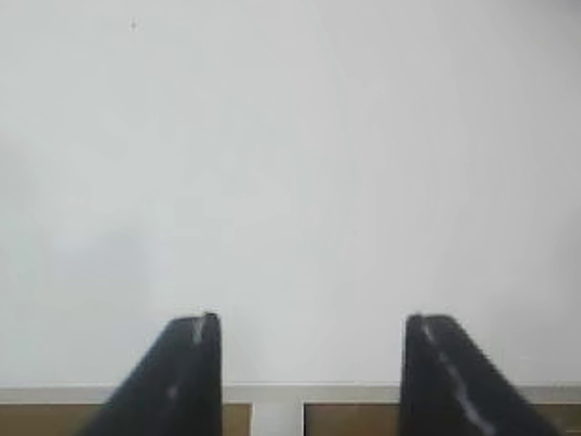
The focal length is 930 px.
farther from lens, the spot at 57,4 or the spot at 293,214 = spot at 57,4
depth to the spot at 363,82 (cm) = 39.5
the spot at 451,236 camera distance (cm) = 35.3
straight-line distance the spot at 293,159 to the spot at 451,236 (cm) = 7.1
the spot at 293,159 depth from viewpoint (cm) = 37.5
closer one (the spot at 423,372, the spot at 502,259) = spot at 423,372
